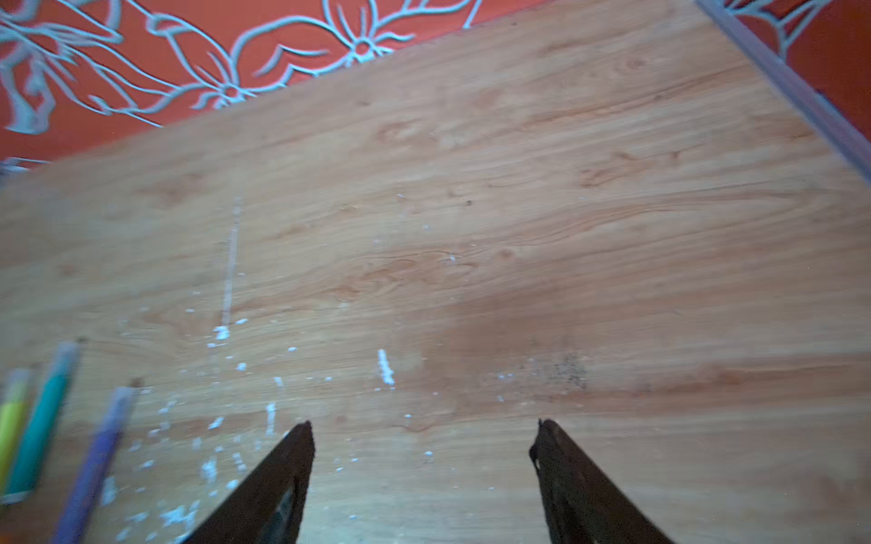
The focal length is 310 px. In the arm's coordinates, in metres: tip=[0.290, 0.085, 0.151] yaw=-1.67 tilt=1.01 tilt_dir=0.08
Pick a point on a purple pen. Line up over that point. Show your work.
Purple pen: at (89, 482)
Where the gripper would land: (475, 442)
Error right in the image ≈ -0.331 m
Error up in the image ≈ -0.026 m
Image right, in the arm's axes = (cos(yaw), sin(yaw)) = (cos(-1.67), sin(-1.67)) = (-0.099, -0.995)
Image up, in the arm's axes = (-sin(yaw), cos(yaw)) = (0.995, -0.099)
Move = error right * image right + error up * image up = -0.331 * (-0.099, -0.995) + (-0.026) * (0.995, -0.099) = (0.007, 0.332) m
New position = tip + move = (0.290, 0.085) + (0.007, 0.332) = (0.297, 0.417) m
Distance to move = sqrt(0.007^2 + 0.332^2) = 0.332 m
Lined up before the move (within 0.02 m)? 0.332 >= 0.02, so no
